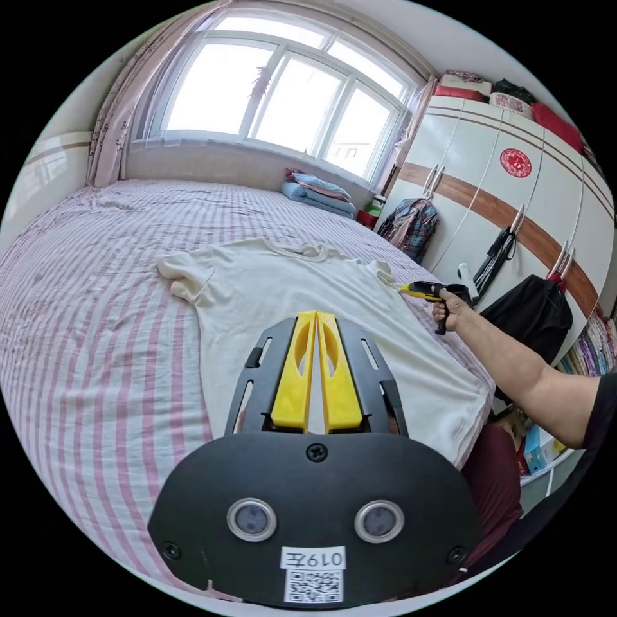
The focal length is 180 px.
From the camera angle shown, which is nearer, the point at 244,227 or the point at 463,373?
the point at 463,373

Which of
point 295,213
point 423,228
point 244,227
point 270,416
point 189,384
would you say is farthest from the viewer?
point 423,228

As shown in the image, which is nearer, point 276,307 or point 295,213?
point 276,307

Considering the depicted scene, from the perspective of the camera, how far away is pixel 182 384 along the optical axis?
14.5 centimetres

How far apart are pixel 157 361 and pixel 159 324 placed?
0.055 m

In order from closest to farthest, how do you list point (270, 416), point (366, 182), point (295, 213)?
point (270, 416) < point (295, 213) < point (366, 182)

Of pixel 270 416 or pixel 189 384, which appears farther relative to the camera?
pixel 189 384

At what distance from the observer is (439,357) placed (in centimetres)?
29.2

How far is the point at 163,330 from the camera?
0.576 feet

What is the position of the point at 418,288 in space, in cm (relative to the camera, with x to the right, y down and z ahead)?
(27.0, -5.8, 40.3)

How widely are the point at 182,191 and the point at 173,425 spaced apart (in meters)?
1.032

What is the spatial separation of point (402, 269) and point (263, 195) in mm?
933

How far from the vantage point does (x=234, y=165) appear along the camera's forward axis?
1049 mm

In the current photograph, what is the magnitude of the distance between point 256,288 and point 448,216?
5.255 ft

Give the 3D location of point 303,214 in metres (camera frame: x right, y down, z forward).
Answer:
(-0.038, -0.491, 0.834)

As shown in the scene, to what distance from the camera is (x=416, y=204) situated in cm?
122.3

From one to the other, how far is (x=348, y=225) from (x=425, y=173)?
1.158 metres

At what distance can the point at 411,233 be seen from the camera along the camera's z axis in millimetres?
1231

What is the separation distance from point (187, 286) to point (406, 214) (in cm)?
162.0

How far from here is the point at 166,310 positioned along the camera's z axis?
0.198 metres

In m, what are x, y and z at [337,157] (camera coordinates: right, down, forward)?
(0.295, -1.683, 1.529)

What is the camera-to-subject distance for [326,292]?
33.3 centimetres

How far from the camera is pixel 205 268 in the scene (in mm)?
278
